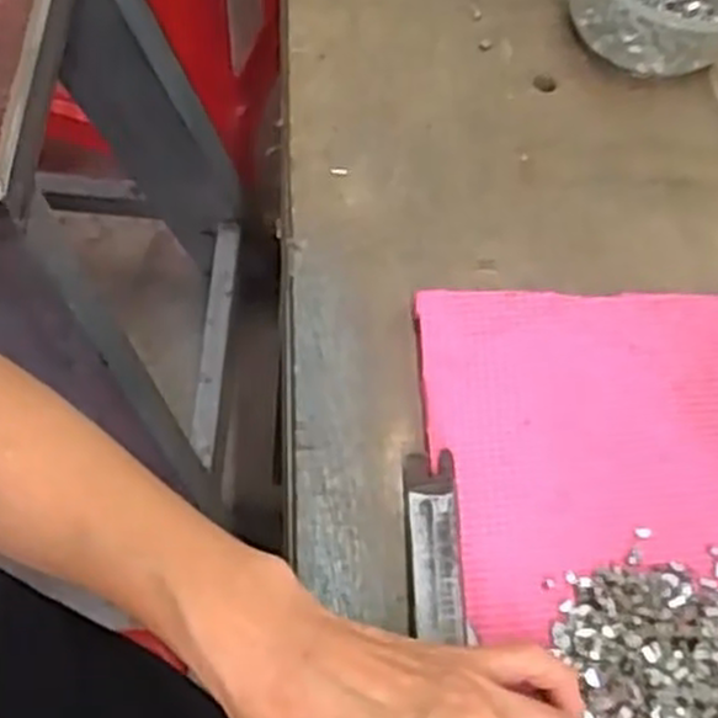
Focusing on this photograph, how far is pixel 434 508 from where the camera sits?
15.38 inches

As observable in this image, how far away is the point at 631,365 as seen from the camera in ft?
1.41

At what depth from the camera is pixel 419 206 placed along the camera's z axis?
0.47m

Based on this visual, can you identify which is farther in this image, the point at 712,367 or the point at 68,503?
the point at 712,367

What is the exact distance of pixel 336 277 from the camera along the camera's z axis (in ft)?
1.47

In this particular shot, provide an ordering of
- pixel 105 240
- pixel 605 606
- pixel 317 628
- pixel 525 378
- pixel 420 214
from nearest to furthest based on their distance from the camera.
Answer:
pixel 317 628 → pixel 605 606 → pixel 525 378 → pixel 420 214 → pixel 105 240

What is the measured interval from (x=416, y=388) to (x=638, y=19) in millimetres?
240

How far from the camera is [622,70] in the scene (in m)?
0.51

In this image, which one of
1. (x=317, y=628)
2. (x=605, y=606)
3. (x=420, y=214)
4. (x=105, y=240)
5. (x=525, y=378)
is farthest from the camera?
(x=105, y=240)

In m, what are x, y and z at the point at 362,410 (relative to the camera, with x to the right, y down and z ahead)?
(0.000, 0.024, 0.423)

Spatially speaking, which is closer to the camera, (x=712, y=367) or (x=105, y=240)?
(x=712, y=367)

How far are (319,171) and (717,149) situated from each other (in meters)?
0.21

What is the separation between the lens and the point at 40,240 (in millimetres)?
582

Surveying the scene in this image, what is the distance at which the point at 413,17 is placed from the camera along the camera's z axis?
0.52 meters

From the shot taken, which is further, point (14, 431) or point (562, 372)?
point (562, 372)

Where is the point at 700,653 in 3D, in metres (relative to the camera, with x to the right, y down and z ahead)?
(0.129, 0.113, 0.366)

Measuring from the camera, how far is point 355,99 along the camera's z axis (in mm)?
494

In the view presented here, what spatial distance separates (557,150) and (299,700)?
1.040 feet

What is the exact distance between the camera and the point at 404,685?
0.31 m

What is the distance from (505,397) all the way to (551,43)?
0.22m

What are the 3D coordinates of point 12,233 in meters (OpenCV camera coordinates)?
(-0.212, -0.077, 0.541)

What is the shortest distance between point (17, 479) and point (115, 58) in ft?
1.86

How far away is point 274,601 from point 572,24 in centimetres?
35.8
